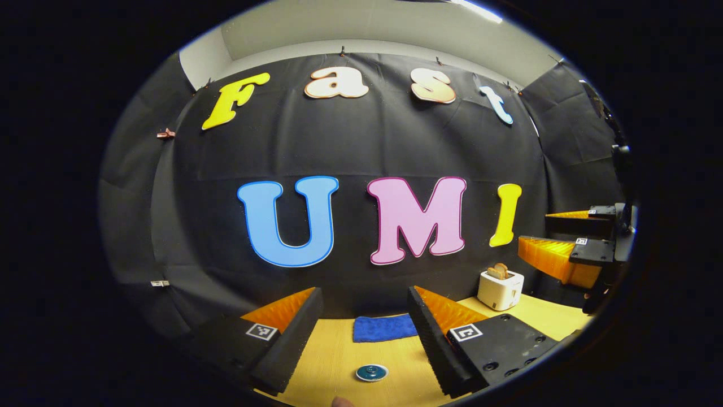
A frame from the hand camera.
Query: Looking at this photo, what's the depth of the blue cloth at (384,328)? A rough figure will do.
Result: 52 cm
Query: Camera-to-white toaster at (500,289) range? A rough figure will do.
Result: 43 cm
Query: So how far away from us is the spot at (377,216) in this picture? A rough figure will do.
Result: 53 cm
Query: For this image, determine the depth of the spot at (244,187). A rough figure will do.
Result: 47 cm
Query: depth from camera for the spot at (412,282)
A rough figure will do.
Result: 57 cm
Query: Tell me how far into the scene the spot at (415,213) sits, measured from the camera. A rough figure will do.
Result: 53 cm
